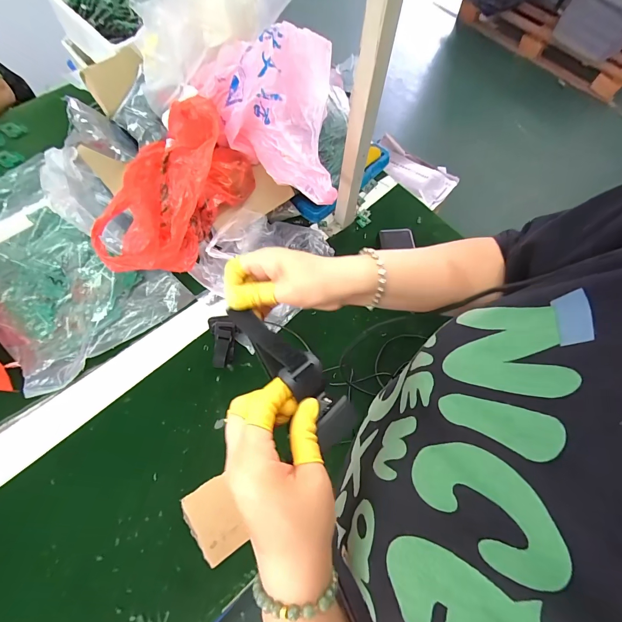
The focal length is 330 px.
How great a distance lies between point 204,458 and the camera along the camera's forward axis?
53.8 centimetres

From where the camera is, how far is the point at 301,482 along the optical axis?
0.212 metres

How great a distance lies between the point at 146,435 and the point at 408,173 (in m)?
1.326

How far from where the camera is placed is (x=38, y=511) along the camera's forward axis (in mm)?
506

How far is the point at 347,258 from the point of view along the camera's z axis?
0.310 m

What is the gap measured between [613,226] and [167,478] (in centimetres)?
62.9

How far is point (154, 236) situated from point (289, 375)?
1.245 feet

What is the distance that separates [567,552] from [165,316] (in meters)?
0.629

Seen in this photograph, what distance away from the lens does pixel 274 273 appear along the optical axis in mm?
298

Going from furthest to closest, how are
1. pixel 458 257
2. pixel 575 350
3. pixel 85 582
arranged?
pixel 85 582, pixel 458 257, pixel 575 350

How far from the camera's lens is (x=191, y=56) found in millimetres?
532

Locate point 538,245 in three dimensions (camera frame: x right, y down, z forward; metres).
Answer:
(0.194, -0.056, 0.280)

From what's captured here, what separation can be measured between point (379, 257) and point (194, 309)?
45.3 centimetres

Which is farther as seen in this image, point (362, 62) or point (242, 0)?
point (242, 0)

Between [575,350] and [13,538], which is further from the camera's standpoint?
[13,538]

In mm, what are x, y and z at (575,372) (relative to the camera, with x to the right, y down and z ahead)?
(145, 34, 180)

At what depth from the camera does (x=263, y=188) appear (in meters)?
0.642

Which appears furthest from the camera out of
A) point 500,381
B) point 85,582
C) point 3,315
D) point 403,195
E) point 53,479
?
point 403,195

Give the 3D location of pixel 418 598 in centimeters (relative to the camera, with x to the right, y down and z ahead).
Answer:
(5.4, 14.4, 16.5)

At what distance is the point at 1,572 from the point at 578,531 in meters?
0.717

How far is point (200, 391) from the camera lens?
1.910ft

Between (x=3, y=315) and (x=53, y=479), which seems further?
(x=3, y=315)

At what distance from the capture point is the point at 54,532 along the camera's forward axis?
495mm
